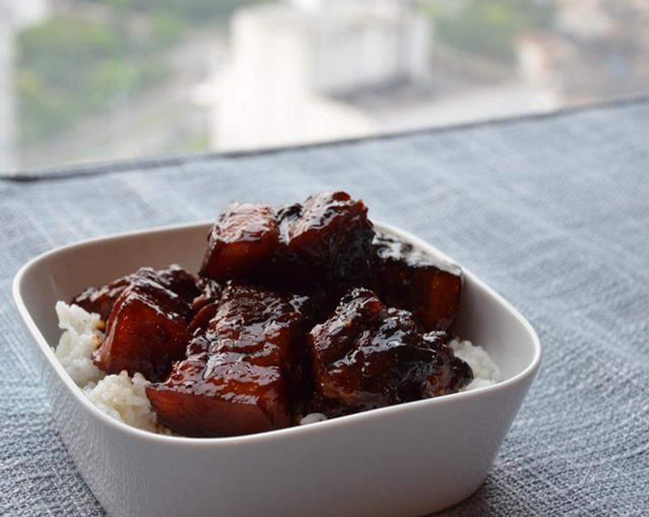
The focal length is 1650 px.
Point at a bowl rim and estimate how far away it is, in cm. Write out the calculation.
Pixel: (284, 431)
Endpoints: (31, 333), (537, 365)
Span in pixels = sqrt((537 - 31)**2 + (365 - 333)**2) = 507 px
Real span ~ 14.0 cm
Distance from the camera = focal length * real span / span in pixels = 1650 * 14.0 / 507 = 45.6 cm
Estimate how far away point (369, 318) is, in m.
0.47
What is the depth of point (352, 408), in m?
0.45
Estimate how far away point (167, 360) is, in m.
0.47
